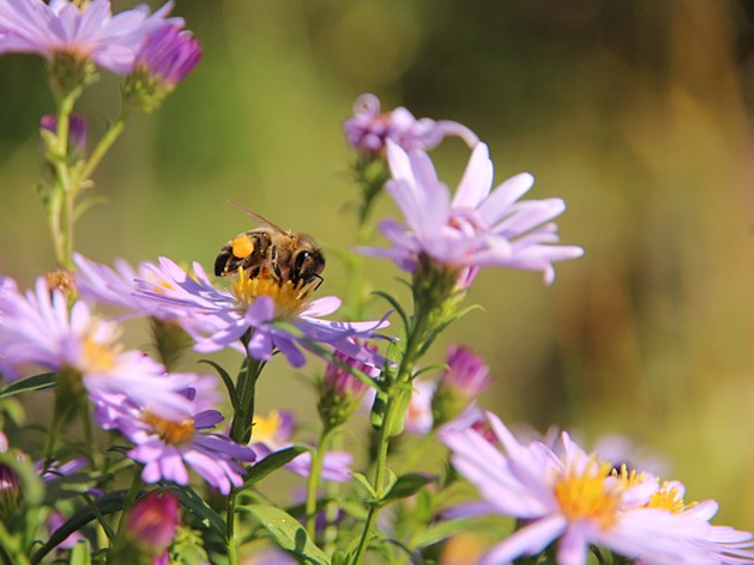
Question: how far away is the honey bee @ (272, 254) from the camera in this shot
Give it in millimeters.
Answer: 217 mm

